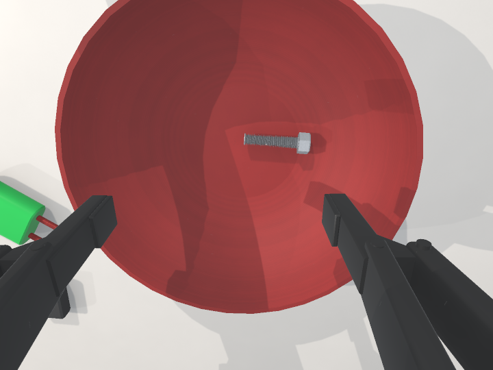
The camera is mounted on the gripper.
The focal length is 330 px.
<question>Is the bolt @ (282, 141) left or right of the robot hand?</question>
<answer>right</answer>
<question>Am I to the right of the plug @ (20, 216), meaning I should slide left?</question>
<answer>Yep.</answer>
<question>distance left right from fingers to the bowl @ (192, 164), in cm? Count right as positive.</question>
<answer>-2.5</answer>
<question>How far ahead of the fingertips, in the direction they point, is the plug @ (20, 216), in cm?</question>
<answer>7.9</answer>
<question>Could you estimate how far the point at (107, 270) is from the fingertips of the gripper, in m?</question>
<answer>0.177</answer>
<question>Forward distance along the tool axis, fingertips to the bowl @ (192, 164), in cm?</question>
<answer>8.6</answer>
